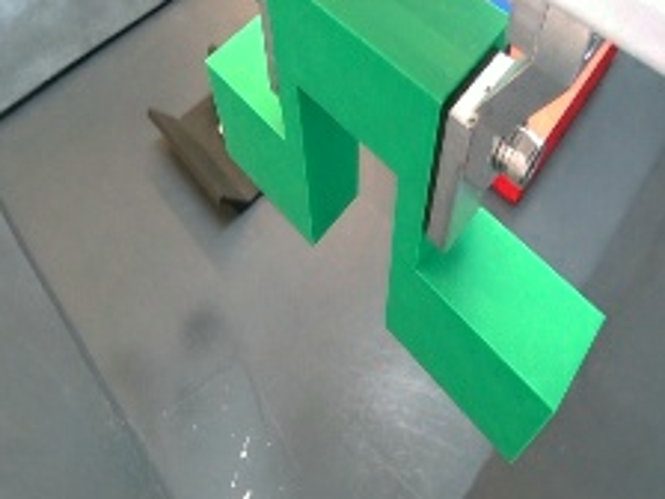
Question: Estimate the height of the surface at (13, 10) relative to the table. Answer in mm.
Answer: 51

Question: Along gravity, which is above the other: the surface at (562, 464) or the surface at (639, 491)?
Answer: surface at (639, 491)

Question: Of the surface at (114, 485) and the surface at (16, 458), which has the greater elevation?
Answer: surface at (16, 458)

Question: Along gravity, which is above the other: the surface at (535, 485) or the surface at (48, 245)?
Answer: surface at (535, 485)

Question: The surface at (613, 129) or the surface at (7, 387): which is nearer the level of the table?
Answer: surface at (613, 129)

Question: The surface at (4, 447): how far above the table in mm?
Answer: 65

